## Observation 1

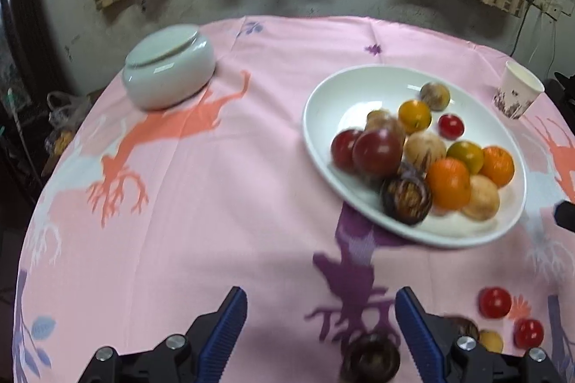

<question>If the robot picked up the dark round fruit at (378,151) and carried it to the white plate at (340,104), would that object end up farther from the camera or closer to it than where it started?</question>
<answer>Farther.</answer>
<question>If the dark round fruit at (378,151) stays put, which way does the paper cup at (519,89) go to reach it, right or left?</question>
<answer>Left.</answer>
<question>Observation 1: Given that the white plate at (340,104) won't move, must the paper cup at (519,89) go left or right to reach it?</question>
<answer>Left.</answer>
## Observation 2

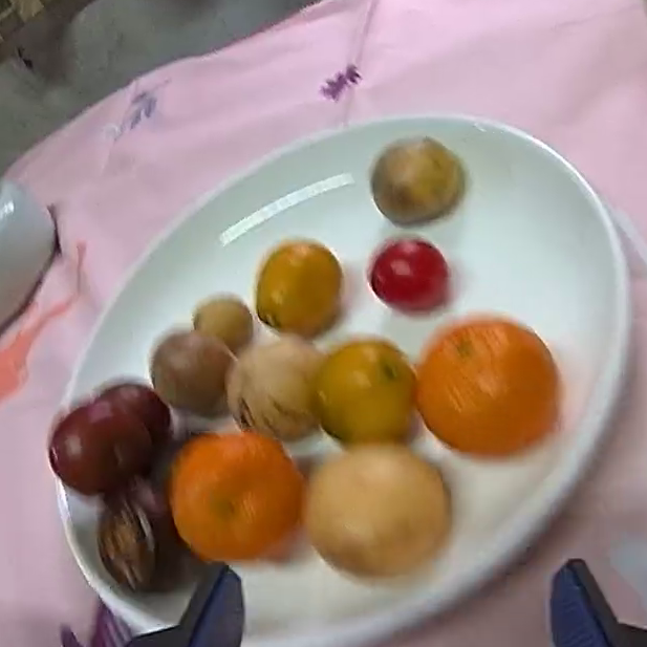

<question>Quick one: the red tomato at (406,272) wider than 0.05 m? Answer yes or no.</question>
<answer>No.</answer>
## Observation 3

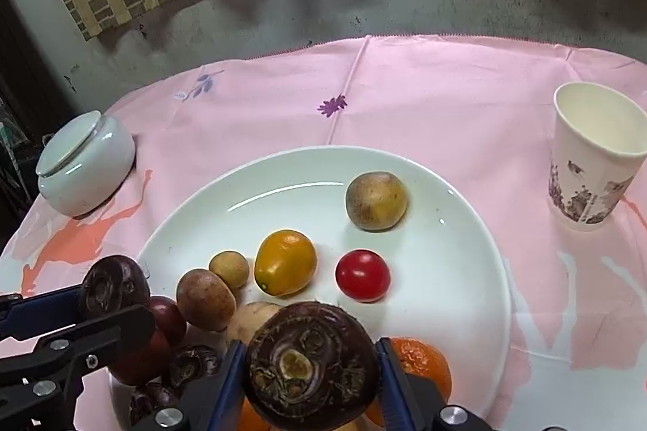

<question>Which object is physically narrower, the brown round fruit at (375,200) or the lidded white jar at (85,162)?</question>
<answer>The brown round fruit.</answer>
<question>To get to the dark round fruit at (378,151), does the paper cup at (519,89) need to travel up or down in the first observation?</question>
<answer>Down.</answer>
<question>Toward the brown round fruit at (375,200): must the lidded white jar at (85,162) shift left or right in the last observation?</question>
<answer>Right.</answer>
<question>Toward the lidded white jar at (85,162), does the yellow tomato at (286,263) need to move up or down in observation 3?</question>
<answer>Up.</answer>
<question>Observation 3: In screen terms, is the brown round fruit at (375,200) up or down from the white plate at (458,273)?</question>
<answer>Up.</answer>
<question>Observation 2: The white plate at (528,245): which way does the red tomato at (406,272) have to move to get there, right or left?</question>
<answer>Right.</answer>
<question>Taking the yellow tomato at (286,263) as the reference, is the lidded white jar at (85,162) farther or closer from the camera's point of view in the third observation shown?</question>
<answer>Farther.</answer>
